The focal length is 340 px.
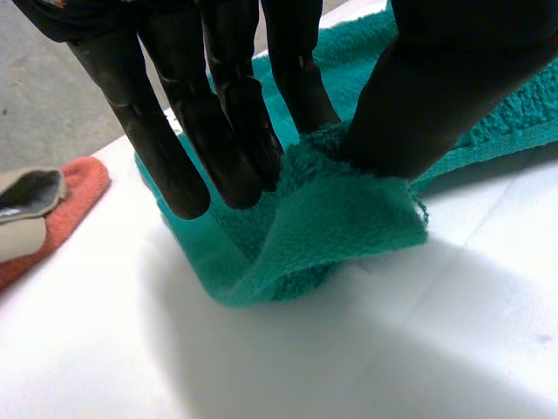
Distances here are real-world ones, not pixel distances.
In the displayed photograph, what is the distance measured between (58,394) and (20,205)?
15.9 centimetres

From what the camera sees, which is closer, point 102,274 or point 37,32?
point 102,274

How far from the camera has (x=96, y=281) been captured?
0.596 ft

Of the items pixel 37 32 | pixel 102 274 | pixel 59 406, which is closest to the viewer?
pixel 59 406

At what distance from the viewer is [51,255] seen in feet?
0.746

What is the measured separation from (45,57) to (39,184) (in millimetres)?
321

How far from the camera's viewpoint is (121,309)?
15.8 cm

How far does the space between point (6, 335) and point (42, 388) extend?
53mm

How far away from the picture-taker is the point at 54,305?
17.8cm

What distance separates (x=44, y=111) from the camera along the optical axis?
47.2 cm

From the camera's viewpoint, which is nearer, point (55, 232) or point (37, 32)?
point (55, 232)

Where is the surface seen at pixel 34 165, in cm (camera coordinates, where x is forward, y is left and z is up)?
(47.9, 34.7, 6.7)

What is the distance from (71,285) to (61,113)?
0.400m

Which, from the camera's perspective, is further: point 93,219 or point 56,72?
point 56,72

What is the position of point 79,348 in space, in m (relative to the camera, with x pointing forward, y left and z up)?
(0.146, 0.086, -0.059)

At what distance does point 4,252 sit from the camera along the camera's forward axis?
0.197 metres

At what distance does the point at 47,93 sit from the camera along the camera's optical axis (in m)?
0.470

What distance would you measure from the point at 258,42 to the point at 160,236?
1.828 feet

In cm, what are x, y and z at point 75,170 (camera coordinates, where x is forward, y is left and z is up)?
(29.6, 17.8, 3.6)

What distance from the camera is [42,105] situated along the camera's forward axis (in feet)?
1.539

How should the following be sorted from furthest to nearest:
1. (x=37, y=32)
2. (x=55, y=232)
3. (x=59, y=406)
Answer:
(x=37, y=32) > (x=55, y=232) > (x=59, y=406)

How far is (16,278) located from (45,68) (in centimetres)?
37.6

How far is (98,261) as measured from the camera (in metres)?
0.197
